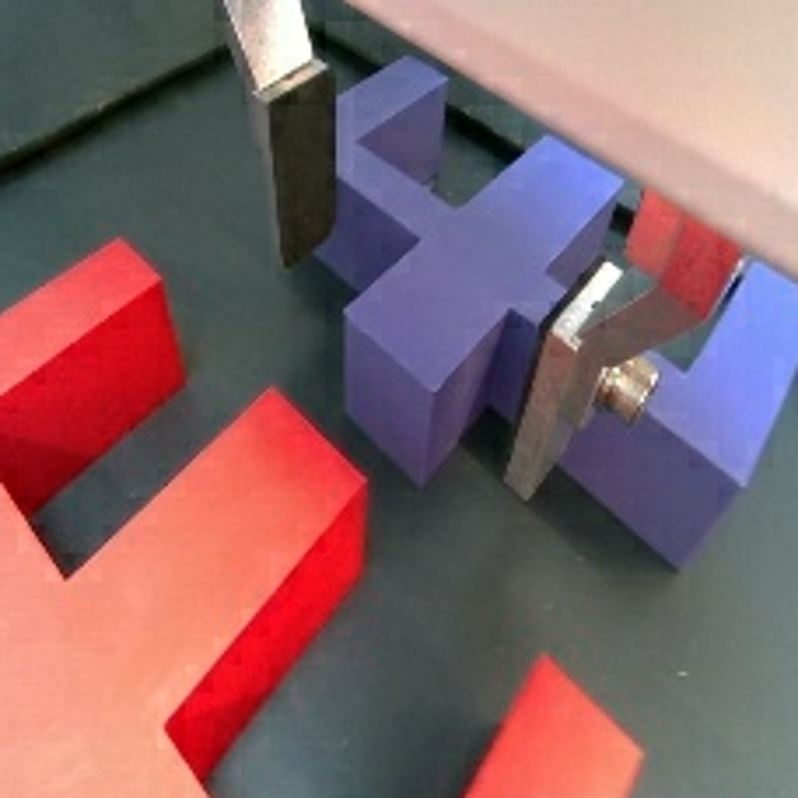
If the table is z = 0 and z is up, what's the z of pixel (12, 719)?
30 mm
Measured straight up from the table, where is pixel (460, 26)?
95 mm
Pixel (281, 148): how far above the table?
43 mm
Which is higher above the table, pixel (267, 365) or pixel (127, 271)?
pixel (127, 271)
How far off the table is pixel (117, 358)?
19 mm
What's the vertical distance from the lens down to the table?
125 mm
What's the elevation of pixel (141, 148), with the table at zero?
0 mm
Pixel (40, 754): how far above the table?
30 mm
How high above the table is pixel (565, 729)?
30 mm
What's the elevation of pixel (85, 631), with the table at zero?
30 mm
